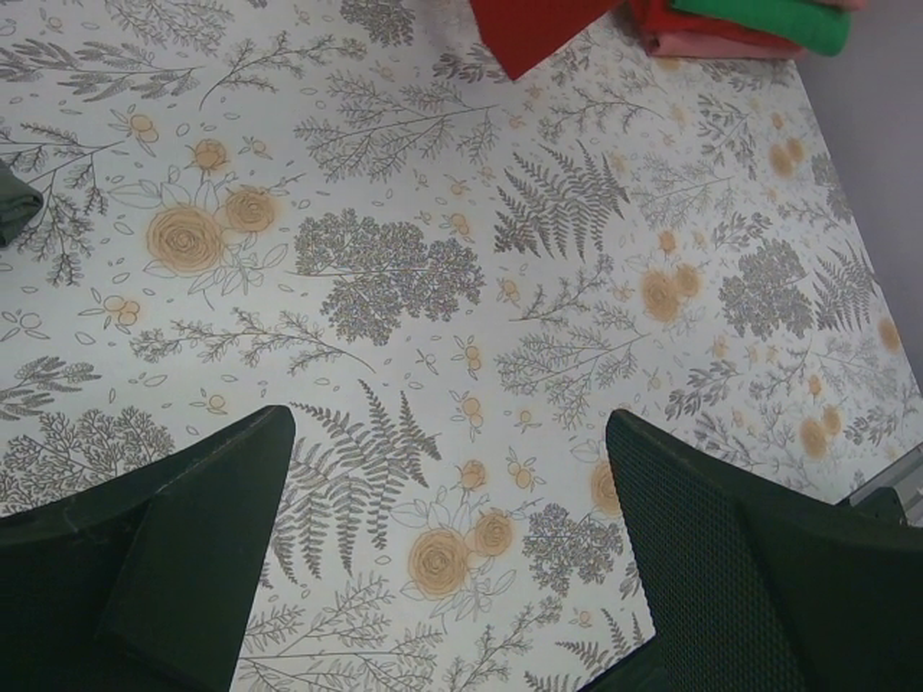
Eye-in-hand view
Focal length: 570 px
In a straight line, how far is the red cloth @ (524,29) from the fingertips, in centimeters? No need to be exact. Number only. 32
